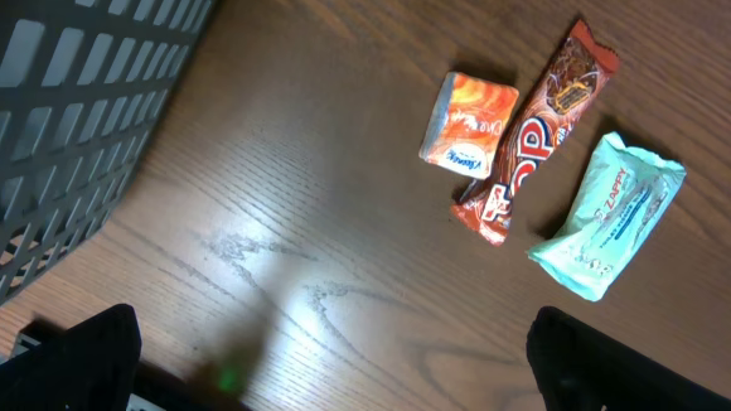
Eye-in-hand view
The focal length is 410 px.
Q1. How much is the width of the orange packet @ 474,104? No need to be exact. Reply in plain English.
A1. A grasp on the orange packet @ 474,104 requires a jaw opening of about 55 mm.

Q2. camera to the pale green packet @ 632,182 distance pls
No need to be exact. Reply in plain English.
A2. The pale green packet @ 632,182 sits 308 mm from the camera.

